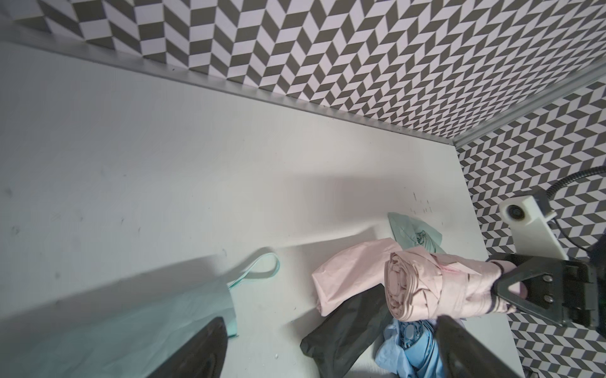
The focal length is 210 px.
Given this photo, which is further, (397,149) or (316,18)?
(397,149)

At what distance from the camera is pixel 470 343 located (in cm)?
7.4

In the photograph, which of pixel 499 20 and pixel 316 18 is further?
pixel 499 20

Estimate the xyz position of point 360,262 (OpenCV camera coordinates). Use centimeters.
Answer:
(6.6, 9.1, 32.8)

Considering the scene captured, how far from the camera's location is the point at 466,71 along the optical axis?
451 mm

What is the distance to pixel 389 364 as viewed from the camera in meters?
0.333

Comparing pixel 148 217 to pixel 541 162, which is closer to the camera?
pixel 148 217

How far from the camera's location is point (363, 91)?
1.442 ft

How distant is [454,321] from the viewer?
0.087 m

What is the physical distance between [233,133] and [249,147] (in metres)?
0.030

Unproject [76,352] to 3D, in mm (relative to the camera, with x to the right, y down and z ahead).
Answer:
(-188, 111, 164)

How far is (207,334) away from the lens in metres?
0.080

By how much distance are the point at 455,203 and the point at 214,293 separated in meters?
0.666

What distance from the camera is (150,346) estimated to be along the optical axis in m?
0.184

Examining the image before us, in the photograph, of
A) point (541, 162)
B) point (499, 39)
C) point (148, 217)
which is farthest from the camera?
point (541, 162)

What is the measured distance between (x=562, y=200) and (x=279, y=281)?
0.758 m

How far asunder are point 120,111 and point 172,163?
8.1 cm

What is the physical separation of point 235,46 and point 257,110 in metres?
0.091

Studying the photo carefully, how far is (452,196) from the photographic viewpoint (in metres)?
0.637

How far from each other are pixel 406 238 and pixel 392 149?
23.5 cm

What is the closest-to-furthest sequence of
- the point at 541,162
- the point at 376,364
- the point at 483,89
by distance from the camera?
1. the point at 376,364
2. the point at 483,89
3. the point at 541,162

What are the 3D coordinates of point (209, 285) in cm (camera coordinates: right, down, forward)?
(-11.6, 8.6, 22.5)

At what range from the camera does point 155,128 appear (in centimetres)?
27.1
